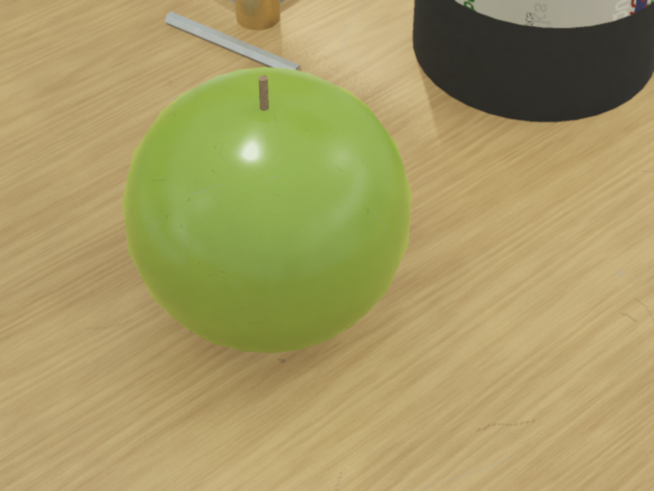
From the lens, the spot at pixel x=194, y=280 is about 40.3 centimeters away.
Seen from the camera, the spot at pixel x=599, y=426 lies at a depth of 42.7 centimeters.
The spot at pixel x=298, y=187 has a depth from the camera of 39.6 centimeters.
